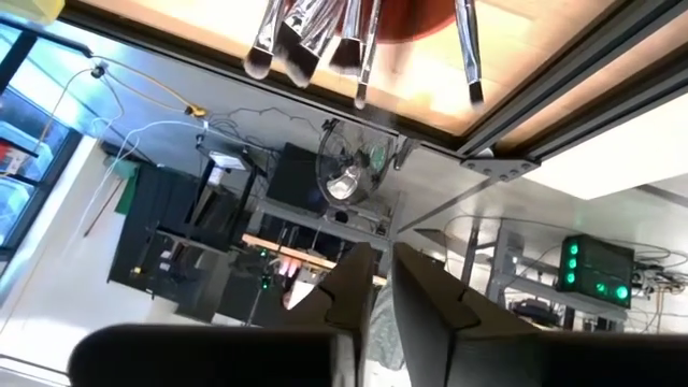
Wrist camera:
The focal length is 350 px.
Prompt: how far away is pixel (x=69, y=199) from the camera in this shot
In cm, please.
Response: 431.9 cm.

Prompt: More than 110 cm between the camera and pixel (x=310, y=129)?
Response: Yes.

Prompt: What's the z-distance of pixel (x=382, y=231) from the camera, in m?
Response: 3.159 m.

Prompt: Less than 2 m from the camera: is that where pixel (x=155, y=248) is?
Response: No.

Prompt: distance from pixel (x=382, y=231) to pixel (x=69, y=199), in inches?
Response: 157.0 in.

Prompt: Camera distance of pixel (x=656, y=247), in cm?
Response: 261.0 cm.

